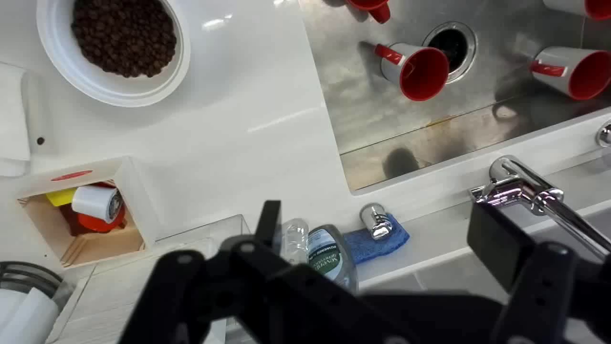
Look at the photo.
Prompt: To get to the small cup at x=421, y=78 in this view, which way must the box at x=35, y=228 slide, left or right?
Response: right

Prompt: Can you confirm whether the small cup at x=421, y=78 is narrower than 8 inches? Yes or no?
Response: yes

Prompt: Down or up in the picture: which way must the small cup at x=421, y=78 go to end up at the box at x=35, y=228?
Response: down

